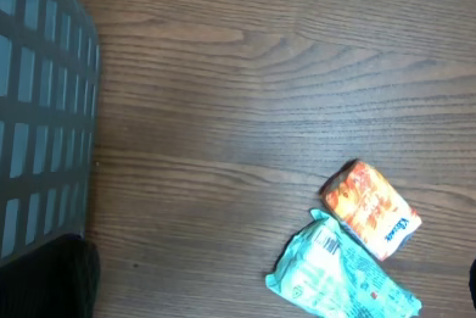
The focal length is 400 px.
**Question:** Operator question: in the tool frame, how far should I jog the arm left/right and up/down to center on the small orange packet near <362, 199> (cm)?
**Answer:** The sideways and vertical offset from the gripper's axis to the small orange packet near <362, 199> is 6.9 centimeters right and 13.8 centimeters down.

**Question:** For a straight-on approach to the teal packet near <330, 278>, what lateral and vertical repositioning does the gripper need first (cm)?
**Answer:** The offset is 4.2 centimeters right and 19.7 centimeters down.

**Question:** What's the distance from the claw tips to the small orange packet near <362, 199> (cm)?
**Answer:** It measures 25.5 centimeters.

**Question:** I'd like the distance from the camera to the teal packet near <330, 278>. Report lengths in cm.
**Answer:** I'd say 33.6 centimeters.

